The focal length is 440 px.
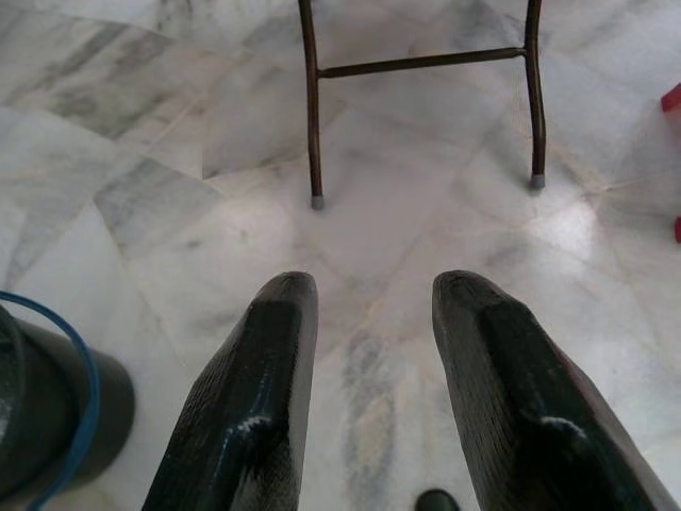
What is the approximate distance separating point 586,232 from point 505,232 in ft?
0.453

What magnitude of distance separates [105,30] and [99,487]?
1044mm

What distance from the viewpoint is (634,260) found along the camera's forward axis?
0.739 m

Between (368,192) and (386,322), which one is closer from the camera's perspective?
(386,322)

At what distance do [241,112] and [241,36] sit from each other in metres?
0.218

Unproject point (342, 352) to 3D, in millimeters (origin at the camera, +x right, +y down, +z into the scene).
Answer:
(-7, 156, 738)

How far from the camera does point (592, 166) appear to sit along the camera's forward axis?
81.2 centimetres

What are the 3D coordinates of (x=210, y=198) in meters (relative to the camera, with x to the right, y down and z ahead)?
(-0.279, -0.128, 0.886)

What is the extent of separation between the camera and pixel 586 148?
0.825m

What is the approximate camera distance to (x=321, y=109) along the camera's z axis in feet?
3.012

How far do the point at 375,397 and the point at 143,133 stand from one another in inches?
29.61

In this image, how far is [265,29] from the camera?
1.012m

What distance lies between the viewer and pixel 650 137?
0.821 metres

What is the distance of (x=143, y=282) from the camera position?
2.780 ft

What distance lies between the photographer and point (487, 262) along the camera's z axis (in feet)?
2.522

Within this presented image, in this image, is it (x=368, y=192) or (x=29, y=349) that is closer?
(x=29, y=349)

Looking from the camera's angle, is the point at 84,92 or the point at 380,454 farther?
the point at 84,92
